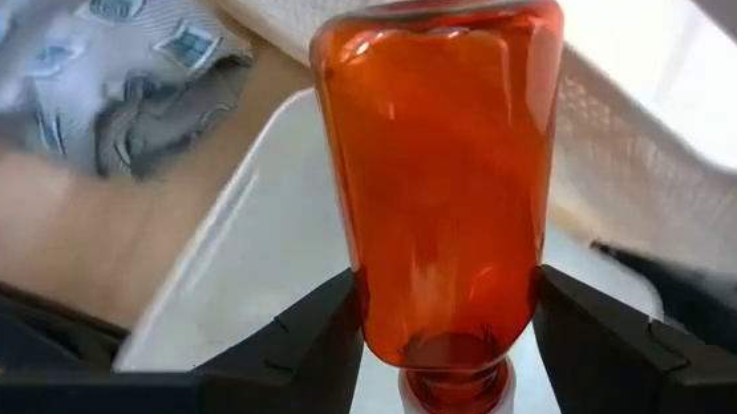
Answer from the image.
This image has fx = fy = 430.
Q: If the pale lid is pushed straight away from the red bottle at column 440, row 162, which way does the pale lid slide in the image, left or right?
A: Left
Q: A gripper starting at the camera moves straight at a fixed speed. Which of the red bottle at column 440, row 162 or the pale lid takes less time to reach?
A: The red bottle
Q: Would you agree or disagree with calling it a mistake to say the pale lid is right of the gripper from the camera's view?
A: Agree
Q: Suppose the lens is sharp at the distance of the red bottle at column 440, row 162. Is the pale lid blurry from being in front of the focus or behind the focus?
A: Behind the focus
